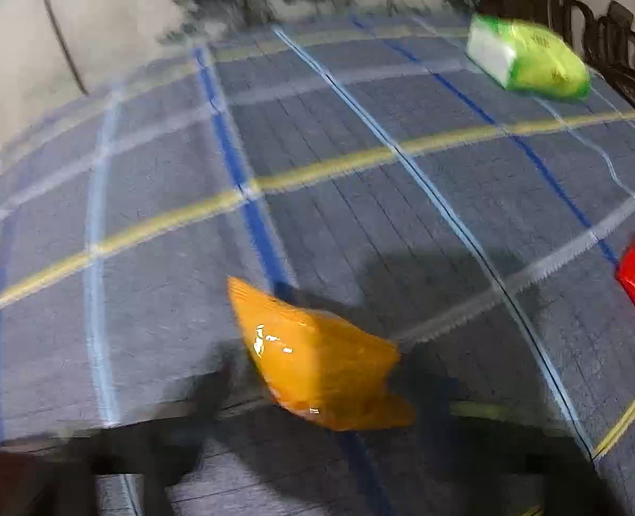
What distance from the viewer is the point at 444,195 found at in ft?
0.603

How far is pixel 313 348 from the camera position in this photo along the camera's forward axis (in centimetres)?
9.7

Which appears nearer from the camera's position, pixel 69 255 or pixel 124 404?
pixel 124 404

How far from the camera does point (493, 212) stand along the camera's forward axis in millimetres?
177

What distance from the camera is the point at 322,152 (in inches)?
8.05

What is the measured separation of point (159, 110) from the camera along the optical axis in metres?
0.248

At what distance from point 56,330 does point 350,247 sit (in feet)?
0.587

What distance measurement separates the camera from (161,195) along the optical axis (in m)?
0.191

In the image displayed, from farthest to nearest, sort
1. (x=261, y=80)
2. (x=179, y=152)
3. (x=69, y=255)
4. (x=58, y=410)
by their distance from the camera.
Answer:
(x=261, y=80) → (x=179, y=152) → (x=69, y=255) → (x=58, y=410)

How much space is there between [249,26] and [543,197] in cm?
86.7

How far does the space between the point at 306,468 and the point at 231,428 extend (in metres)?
0.036

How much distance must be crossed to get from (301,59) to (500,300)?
282 millimetres

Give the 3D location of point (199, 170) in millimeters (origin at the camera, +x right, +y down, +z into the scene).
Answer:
(-78, -58, 200)

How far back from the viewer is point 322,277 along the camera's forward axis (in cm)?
15.7

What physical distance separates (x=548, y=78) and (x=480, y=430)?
349mm

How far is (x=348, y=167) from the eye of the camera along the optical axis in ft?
0.644

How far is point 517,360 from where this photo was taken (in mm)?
131

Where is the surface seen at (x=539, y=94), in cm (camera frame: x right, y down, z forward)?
(23.9, -17.9, 25.9)

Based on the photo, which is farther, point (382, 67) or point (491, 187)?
point (382, 67)

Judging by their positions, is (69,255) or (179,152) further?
(179,152)

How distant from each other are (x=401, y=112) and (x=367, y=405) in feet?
0.697

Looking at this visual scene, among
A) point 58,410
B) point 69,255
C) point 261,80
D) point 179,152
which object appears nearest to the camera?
point 58,410

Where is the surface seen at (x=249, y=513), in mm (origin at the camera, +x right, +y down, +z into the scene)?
(-28, 105, 102)
